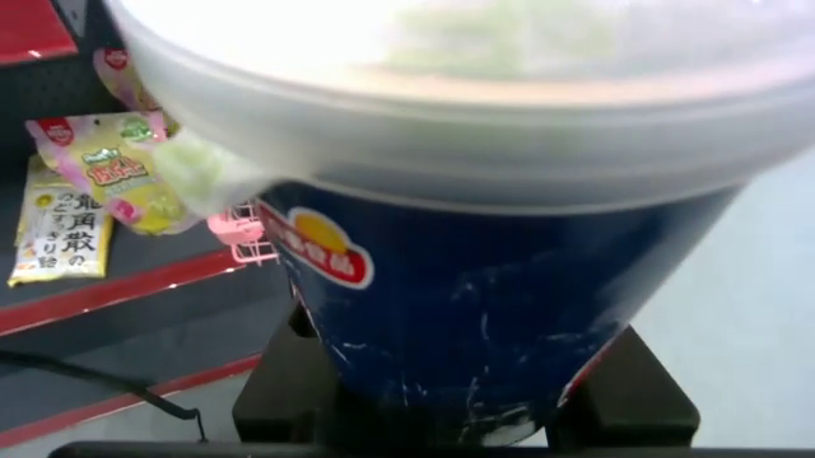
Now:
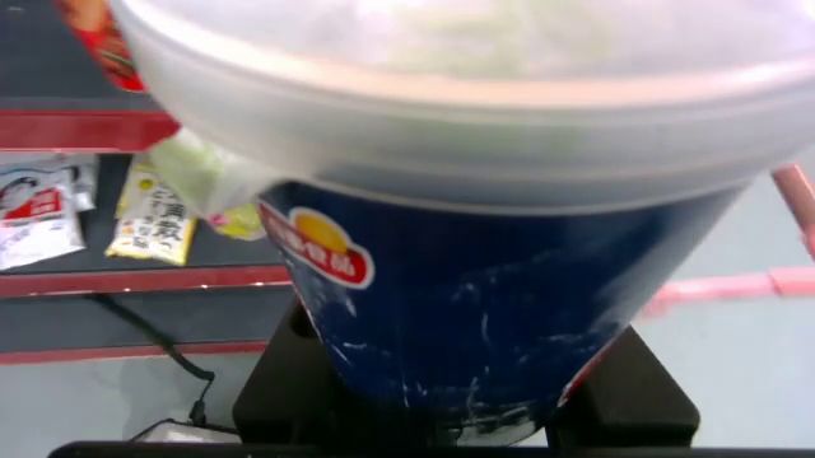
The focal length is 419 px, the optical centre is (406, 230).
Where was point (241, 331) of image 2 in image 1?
[209, 358]
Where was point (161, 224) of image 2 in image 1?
[69, 237]
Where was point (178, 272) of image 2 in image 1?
[101, 286]
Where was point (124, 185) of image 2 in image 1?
[21, 207]
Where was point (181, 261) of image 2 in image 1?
[100, 272]
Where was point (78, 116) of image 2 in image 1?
out of view
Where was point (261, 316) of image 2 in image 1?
[228, 336]
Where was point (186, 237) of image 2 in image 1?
[101, 244]
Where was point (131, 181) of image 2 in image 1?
[28, 201]
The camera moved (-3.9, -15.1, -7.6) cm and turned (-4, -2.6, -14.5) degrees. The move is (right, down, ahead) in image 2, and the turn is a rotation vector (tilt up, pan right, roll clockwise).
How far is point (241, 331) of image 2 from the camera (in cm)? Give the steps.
Same point in image 1: (209, 358)
Lens distortion: small
Without the rotation = (209, 358) rotated by (4, 2.6, 14.5) degrees = (213, 276)
Disparity in y = 276 − 331 = -55 px
Pixels from centre = 276 − 230 = 46 px
Depth = (focal length × move down − pixels from centre × move ahead) ÷ disparity = (419 × (-15.1) − 46 × (-7.6)) ÷ (-55) = (-6326.9 − (-349.6)) ÷ (-55) = -5977.3 ÷ (-55) = 108.7 cm
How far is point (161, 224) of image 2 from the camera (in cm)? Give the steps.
Same point in image 1: (69, 237)
Lens distortion: small
Without the rotation = (69, 237) rotated by (4, 2.6, 14.5) degrees = (109, 128)
Disparity in y = 128 − 224 = -96 px
Pixels from centre = 128 − 230 = -102 px
Depth = (focal length × move down − pixels from centre × move ahead) ÷ disparity = (419 × (-15.1) − (-102) × (-7.6)) ÷ (-96) = (-6326.9 − 775.2) ÷ (-96) = -7102.1 ÷ (-96) = 74.0 cm
